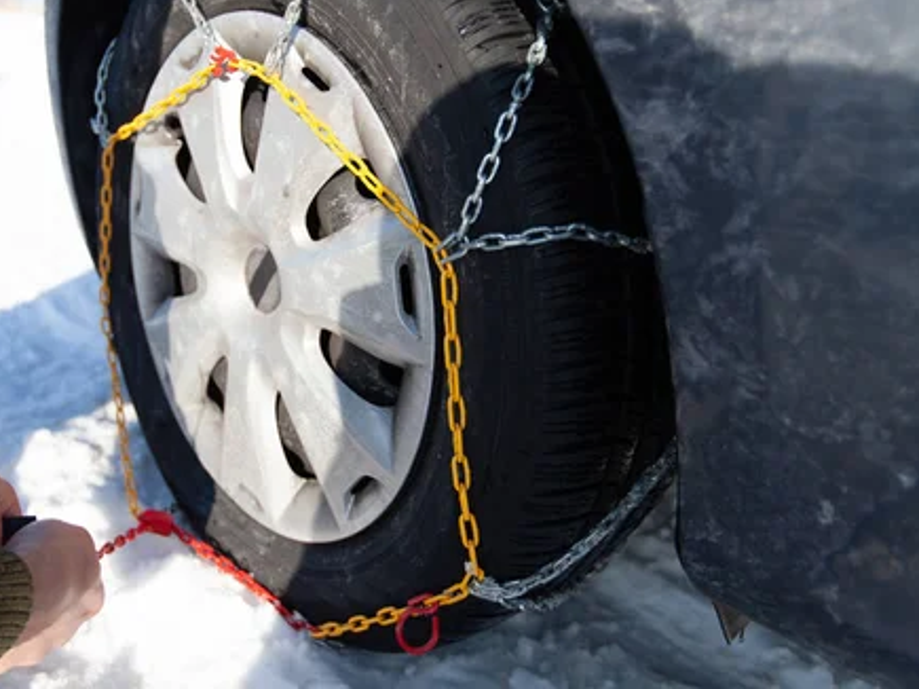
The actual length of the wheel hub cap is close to 44.1 cm.
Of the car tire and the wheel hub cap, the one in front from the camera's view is the car tire.
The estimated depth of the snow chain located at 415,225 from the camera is 108.4 cm.
